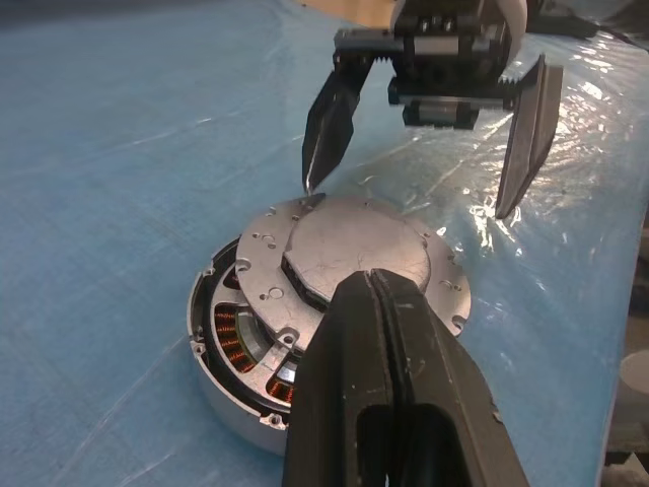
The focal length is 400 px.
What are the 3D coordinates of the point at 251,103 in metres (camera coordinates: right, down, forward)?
(-0.060, -0.121, 0.337)

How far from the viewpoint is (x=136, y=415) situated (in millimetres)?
149

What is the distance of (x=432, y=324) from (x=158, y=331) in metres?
0.14

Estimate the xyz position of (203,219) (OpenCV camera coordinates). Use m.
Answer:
(-0.068, -0.016, 0.227)

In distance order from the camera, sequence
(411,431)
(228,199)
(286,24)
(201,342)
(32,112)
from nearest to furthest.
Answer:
(411,431) → (201,342) → (228,199) → (32,112) → (286,24)

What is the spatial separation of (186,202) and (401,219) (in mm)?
136

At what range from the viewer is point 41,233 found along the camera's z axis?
20.3 cm

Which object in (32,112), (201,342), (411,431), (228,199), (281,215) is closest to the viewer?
(411,431)

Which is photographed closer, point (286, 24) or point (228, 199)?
point (228, 199)

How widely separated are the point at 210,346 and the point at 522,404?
137mm

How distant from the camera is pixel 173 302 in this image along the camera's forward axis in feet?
0.60

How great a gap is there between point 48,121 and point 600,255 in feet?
1.27

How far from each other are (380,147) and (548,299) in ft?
0.53

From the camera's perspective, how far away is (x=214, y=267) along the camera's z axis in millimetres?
150

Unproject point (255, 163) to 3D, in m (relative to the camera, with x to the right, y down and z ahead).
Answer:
(-0.046, -0.056, 0.271)

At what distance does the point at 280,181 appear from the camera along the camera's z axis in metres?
0.26

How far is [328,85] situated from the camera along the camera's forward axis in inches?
7.72

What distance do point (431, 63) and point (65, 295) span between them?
0.623ft

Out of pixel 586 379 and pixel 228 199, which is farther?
pixel 228 199

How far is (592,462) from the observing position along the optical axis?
6.28 inches

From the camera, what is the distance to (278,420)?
121 mm

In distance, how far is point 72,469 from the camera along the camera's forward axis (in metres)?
0.13

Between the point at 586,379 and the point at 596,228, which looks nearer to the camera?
the point at 586,379
